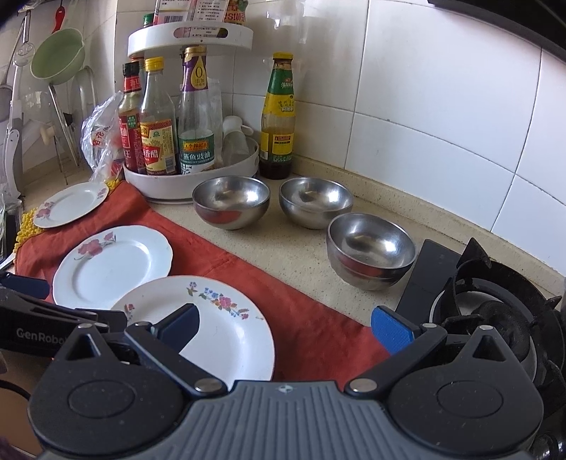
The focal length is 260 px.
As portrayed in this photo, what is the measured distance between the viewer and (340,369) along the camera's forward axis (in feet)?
0.713

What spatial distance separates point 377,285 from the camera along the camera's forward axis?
0.887ft

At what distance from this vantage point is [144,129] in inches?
13.64

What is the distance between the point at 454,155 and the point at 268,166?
0.354 metres

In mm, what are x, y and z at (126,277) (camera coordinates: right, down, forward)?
(-191, 38, 272)

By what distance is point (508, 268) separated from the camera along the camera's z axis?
264mm

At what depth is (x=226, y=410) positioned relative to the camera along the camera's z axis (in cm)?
4.7

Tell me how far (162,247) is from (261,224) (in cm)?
15.2

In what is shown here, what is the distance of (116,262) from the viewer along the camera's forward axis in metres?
0.290

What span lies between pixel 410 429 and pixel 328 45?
54.5 centimetres

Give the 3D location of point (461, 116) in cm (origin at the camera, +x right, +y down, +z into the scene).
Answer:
(28.6, -21.0, 32.2)

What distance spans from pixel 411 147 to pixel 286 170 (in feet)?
0.832

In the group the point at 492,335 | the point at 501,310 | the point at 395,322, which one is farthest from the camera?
the point at 501,310

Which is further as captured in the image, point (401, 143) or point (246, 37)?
point (401, 143)

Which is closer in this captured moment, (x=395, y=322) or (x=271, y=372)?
(x=395, y=322)

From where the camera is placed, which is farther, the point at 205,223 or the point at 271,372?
the point at 205,223

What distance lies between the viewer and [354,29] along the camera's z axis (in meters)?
0.345

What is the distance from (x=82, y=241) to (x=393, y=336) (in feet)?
1.334

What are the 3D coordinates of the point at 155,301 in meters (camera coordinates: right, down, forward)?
(-0.133, 0.057, 0.240)

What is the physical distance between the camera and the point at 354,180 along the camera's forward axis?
0.489m

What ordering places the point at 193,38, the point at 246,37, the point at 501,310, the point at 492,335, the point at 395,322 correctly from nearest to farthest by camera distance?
the point at 492,335 < the point at 395,322 < the point at 501,310 < the point at 193,38 < the point at 246,37

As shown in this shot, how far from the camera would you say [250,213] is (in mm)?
339

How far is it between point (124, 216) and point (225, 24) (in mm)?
344
